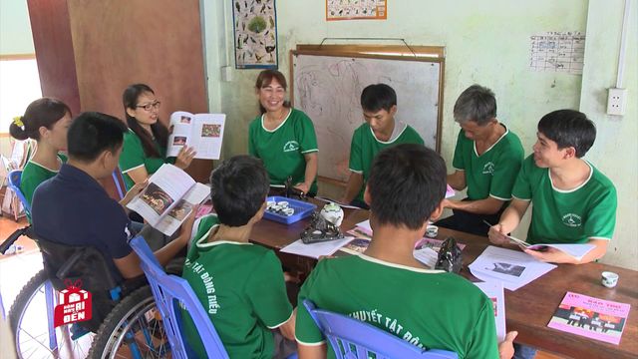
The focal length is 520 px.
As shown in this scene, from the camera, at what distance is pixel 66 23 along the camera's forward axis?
3.10m

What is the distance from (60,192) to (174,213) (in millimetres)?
423

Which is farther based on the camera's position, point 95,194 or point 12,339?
point 95,194

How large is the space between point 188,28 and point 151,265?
2789 mm

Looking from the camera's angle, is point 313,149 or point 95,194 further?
point 313,149

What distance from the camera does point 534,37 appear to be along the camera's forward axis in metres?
2.70

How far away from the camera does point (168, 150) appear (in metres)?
3.01

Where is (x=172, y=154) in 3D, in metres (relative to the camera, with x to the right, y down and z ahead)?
(-0.83, -0.15, 2.97)

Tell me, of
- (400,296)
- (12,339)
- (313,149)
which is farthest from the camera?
(313,149)

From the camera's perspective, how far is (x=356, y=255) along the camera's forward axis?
1172mm

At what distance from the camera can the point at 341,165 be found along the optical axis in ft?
12.0

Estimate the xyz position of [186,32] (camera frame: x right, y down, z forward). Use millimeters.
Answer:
(-986, -1098, 3887)

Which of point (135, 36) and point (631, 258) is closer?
point (631, 258)

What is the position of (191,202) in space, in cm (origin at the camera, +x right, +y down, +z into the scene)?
(-52, 9, 211)

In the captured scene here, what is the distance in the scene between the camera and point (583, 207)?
192 centimetres

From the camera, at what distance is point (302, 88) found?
3729mm

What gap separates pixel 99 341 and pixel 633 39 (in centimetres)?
256

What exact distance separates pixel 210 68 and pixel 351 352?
339 cm

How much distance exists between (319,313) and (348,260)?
13cm

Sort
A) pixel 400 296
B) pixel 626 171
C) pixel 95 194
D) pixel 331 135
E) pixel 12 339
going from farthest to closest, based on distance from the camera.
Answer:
pixel 331 135 → pixel 626 171 → pixel 95 194 → pixel 400 296 → pixel 12 339

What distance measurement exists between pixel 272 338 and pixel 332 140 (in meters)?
2.18

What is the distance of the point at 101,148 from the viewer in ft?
6.43

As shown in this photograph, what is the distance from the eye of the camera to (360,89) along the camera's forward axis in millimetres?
3406
